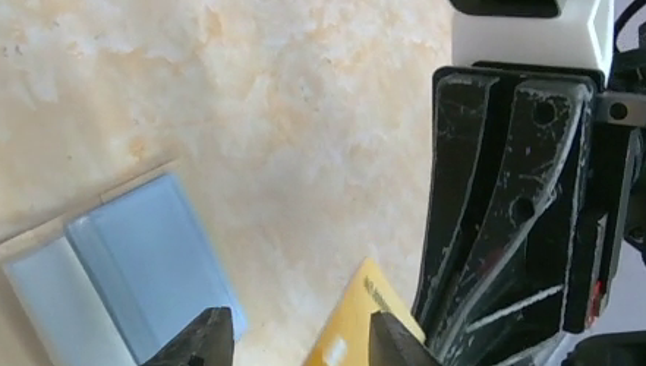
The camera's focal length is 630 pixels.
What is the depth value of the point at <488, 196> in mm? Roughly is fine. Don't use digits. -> two hundred thirty-four millimetres
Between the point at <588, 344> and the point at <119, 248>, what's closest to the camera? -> the point at <119, 248>
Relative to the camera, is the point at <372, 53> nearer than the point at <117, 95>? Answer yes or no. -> no
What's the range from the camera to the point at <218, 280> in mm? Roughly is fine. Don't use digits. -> three hundred forty millimetres
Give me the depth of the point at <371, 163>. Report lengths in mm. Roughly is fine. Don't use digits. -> five hundred five millimetres
